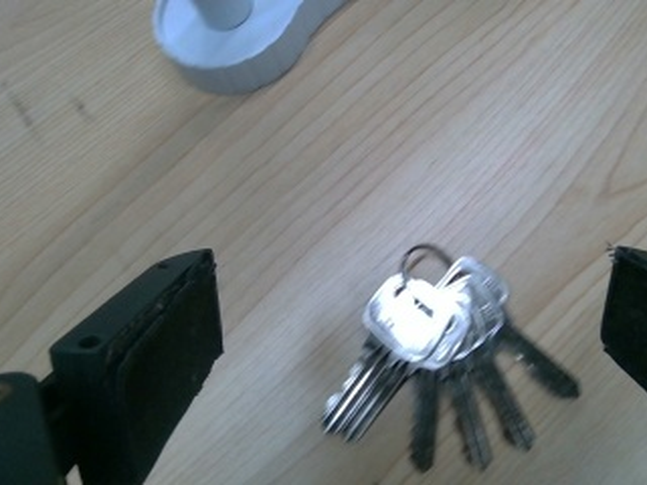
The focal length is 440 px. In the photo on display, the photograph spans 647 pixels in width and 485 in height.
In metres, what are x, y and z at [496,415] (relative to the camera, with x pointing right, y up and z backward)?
(0.050, -0.050, -0.122)

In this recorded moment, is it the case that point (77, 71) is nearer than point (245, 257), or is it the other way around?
point (245, 257)

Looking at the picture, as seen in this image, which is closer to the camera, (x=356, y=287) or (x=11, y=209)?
(x=356, y=287)

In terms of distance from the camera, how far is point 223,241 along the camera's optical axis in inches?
6.14

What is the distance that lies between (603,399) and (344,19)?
0.161m

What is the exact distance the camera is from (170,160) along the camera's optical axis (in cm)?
17.0

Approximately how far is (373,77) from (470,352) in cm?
10.4

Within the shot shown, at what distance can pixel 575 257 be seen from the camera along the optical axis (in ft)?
0.425

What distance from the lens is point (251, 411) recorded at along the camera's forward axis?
13.8cm

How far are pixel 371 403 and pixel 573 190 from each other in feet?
0.306

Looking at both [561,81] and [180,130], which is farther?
[180,130]

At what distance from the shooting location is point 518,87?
0.149 m

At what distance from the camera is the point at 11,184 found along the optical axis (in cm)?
18.2

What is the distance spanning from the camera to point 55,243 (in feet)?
0.557

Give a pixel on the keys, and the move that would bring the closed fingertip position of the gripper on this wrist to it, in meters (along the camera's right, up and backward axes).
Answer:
[441,350], offset (0.014, -0.025, -0.014)

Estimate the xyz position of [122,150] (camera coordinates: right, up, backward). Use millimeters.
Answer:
(-77, 36, -176)

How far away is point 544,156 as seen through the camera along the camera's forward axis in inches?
5.53

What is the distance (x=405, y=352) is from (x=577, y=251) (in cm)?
6.2
